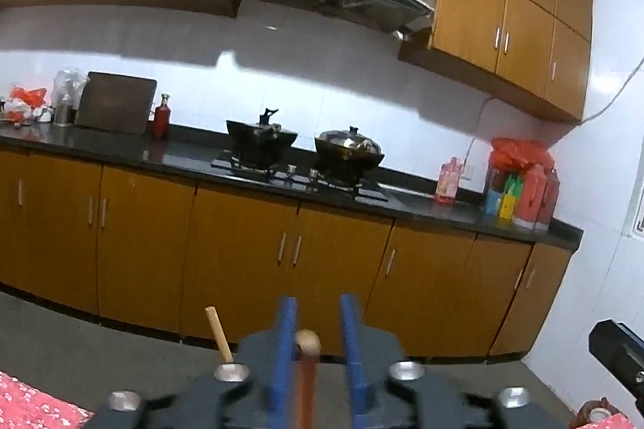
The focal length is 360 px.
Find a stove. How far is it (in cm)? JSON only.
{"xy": [285, 177], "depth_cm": 138.8}
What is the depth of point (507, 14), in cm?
141.6
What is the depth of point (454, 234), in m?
1.438
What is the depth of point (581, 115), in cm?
163.4
